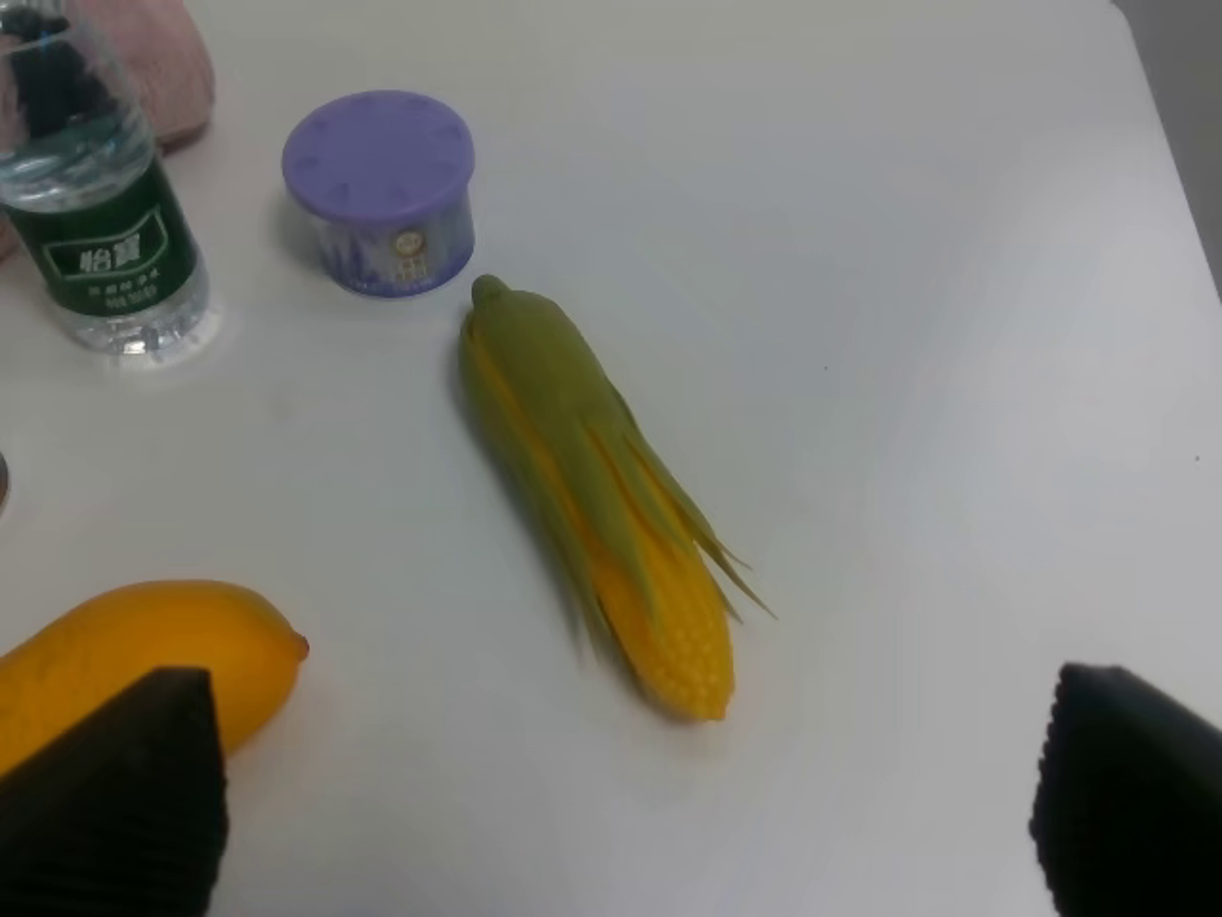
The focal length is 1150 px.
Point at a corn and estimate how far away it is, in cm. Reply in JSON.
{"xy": [594, 497], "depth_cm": 39.9}
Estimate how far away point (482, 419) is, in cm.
45.9
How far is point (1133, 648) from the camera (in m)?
0.401
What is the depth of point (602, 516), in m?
0.394
